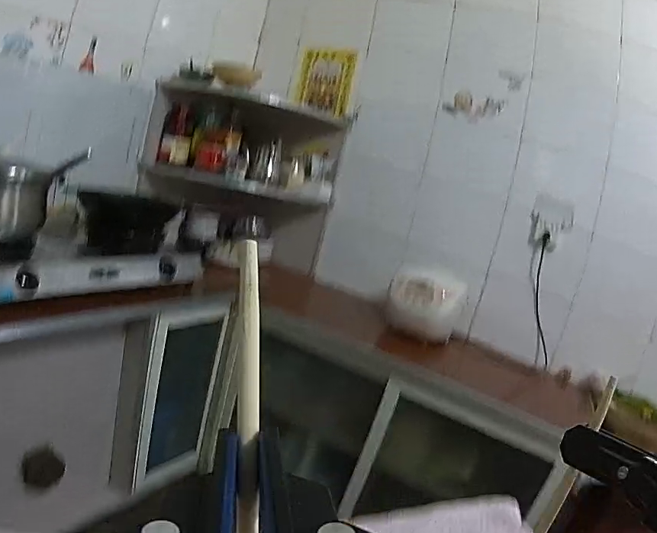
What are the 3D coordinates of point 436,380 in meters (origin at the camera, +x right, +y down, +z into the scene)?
(0.273, 0.271, 1.119)

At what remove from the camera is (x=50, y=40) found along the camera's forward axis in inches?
44.83

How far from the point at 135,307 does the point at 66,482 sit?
54.5 centimetres

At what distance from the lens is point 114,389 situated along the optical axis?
1127 mm

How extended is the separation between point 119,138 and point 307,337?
963mm

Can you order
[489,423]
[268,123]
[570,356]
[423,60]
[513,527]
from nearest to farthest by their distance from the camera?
[513,527] → [489,423] → [570,356] → [423,60] → [268,123]

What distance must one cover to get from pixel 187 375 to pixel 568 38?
1.773 metres

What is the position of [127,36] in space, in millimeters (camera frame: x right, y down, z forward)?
(-651, -823, 1391)

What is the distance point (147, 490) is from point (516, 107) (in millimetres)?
1807

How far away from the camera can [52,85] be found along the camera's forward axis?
1.198m

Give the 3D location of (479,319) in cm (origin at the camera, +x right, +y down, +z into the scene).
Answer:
(54.8, 17.5, 163.2)

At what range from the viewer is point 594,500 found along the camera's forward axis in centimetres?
116.8

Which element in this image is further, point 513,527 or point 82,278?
point 82,278

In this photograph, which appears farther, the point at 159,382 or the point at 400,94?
the point at 400,94

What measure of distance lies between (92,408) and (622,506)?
151.4 cm

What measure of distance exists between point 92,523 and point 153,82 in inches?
60.24

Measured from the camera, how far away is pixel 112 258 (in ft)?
3.404

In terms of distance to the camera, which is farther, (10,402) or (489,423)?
(489,423)

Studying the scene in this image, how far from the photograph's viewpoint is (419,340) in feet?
4.667

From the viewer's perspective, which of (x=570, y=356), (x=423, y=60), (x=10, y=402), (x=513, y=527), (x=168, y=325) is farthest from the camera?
(x=423, y=60)

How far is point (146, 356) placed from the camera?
112.2 centimetres

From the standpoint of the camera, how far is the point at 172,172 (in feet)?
5.275

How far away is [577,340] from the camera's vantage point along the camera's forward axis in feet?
4.832
